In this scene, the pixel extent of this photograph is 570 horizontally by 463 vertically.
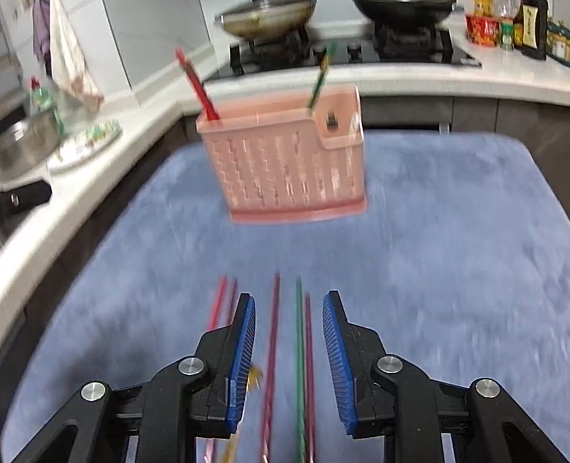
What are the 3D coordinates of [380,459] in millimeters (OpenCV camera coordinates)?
(74, 180, 203)

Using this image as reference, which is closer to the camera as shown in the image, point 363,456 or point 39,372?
point 363,456

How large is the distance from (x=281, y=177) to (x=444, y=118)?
521 millimetres

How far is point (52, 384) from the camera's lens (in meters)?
0.292

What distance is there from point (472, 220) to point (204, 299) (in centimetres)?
33.7

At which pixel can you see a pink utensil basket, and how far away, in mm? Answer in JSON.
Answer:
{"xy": [286, 165], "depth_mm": 368}

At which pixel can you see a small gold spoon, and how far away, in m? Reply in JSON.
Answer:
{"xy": [228, 454], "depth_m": 0.226}

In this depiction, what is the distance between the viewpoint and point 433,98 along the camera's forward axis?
64.6cm

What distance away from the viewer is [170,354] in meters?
0.310

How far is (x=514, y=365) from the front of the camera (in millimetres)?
225

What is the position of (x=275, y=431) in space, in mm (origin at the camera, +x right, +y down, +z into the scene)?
(-9, 168, 237)

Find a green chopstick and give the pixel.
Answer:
(321,78)

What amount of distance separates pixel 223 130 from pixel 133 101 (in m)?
0.606

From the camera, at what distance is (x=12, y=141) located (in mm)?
593

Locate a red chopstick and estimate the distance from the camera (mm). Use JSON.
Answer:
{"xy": [197, 86], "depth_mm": 368}

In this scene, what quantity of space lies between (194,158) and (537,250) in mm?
588

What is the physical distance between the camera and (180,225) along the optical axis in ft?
1.517

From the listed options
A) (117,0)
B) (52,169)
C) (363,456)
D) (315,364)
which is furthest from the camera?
(117,0)

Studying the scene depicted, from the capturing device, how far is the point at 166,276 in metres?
0.392

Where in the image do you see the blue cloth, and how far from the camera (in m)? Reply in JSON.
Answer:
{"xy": [444, 249], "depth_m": 0.340}

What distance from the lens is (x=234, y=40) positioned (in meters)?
1.158
